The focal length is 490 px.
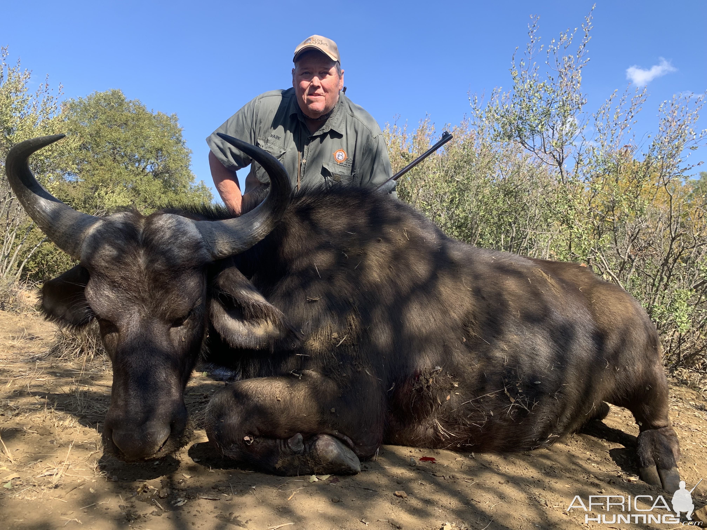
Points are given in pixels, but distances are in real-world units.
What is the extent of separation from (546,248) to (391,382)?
22.5 ft

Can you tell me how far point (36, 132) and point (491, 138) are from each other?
10.8 metres

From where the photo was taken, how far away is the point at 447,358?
148 inches

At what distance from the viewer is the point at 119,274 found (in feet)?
9.40

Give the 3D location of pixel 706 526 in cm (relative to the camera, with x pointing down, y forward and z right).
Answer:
(162, 301, 219)

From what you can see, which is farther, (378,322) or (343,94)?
(343,94)

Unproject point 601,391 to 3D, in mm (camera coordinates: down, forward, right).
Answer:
(1133, 4336, 2220)

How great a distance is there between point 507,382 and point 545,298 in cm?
93

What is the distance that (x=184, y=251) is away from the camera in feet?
9.88

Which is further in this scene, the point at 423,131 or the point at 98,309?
the point at 423,131

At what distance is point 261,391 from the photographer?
3.15 meters

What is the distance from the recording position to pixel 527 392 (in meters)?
3.95

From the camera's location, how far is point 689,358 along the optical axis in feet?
22.7

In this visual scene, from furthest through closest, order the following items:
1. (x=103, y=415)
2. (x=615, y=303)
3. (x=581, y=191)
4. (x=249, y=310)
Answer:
(x=581, y=191) → (x=615, y=303) → (x=103, y=415) → (x=249, y=310)

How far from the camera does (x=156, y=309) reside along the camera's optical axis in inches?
112

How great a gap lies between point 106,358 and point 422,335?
4127 mm

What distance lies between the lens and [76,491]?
2.57 m

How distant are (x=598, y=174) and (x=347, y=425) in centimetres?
753

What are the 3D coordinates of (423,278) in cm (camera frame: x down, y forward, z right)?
(11, 392, 57)

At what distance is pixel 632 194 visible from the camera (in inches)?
303

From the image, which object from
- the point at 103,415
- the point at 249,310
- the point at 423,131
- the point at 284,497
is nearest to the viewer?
the point at 284,497

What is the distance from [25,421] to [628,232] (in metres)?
7.85

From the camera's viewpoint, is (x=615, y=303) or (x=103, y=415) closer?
(x=103, y=415)
